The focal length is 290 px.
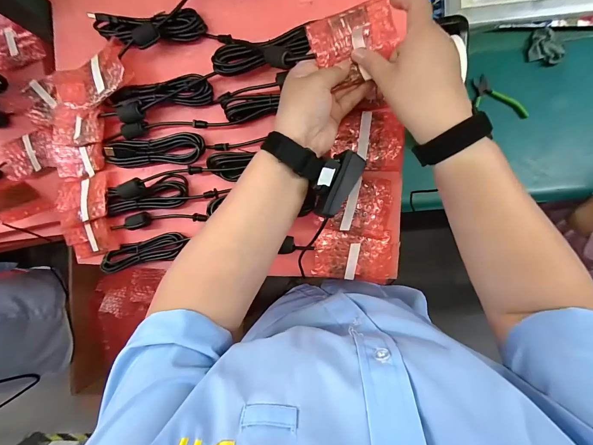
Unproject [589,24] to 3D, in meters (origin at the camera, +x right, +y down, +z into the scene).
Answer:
(0.541, -0.366, 0.539)

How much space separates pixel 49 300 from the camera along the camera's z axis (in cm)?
68.7

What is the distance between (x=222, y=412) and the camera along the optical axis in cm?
19.2

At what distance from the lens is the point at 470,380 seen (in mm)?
194

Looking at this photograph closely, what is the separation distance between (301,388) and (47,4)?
62.8 centimetres

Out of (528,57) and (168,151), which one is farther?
(528,57)

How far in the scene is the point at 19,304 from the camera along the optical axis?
0.621m

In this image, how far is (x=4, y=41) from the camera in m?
0.513

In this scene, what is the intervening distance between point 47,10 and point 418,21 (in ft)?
1.750

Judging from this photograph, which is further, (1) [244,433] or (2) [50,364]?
(2) [50,364]

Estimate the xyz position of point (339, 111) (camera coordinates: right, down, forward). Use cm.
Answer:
(4.8, -12.5, 32.6)

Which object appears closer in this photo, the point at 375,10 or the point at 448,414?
the point at 448,414

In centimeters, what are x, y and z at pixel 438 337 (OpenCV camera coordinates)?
(11.5, 9.3, 23.6)

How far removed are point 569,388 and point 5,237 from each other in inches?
35.90

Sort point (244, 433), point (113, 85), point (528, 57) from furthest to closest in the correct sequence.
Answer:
point (528, 57) → point (113, 85) → point (244, 433)

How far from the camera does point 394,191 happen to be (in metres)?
0.384

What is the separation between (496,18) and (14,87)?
2.887 ft

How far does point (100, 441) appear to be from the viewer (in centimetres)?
19.5

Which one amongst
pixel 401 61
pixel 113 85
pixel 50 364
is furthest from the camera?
pixel 50 364

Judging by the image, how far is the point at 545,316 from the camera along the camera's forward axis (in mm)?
262

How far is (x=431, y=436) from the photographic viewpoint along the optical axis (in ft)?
0.566

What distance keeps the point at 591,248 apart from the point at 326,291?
1.735ft

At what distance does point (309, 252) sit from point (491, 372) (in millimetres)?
228
